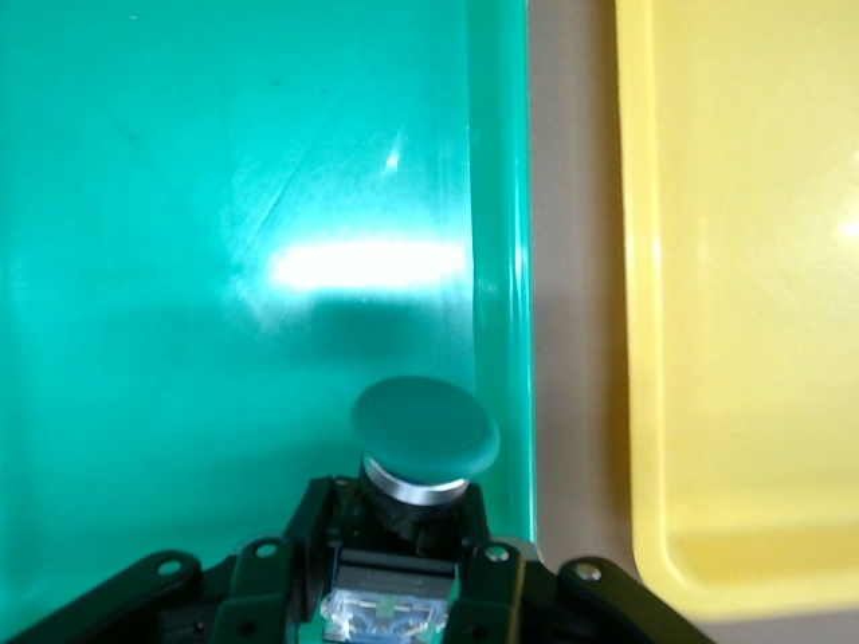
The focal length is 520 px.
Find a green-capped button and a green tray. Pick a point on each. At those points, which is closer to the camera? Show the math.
Green-capped button: pixel (423, 436), depth ≈ 13.1 cm
Green tray: pixel (201, 201), depth ≈ 22.5 cm
Comparison: 13.1 < 22.5
Answer: green-capped button
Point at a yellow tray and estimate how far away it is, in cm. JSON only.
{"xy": [752, 267], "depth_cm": 24.7}
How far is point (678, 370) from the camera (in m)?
0.247
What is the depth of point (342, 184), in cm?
23.0
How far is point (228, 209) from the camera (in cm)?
22.7
